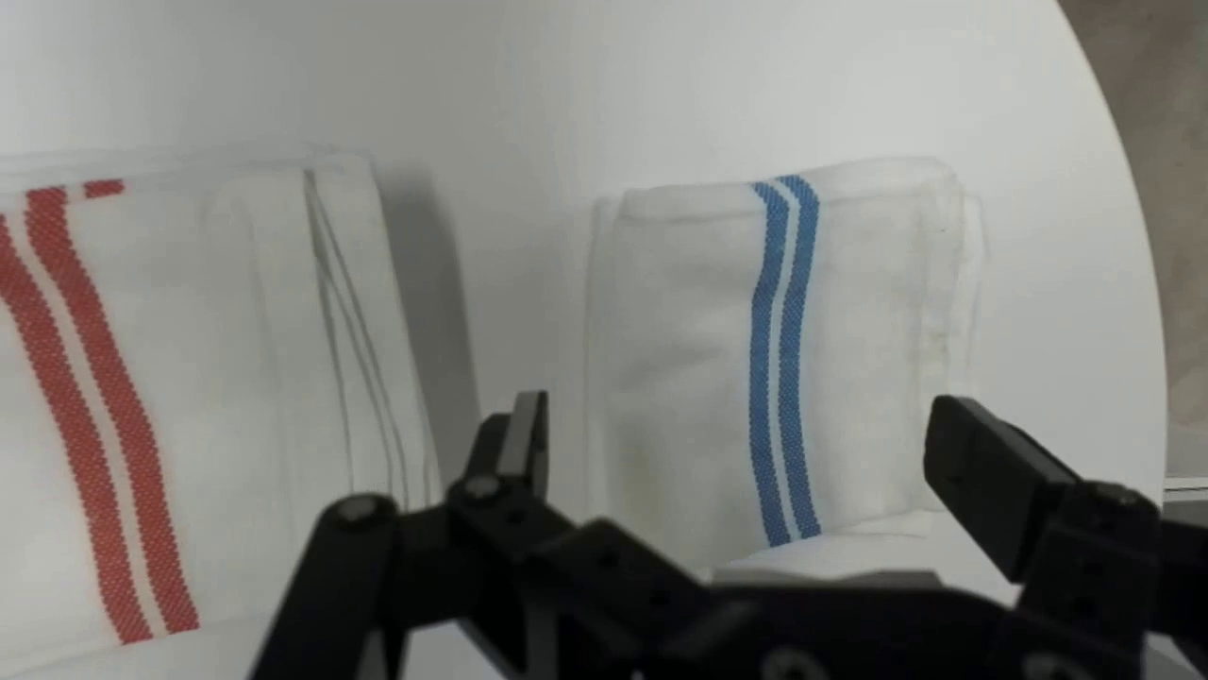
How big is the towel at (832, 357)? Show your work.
Real size ≈ 16.4 cm
Opposite edges: (586, 390), (970, 340)
Apparent size = √((970 − 586)² + (390 − 340)²) = 387 px
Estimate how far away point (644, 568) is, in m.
0.090
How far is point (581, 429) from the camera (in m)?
0.293
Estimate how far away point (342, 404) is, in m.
0.218
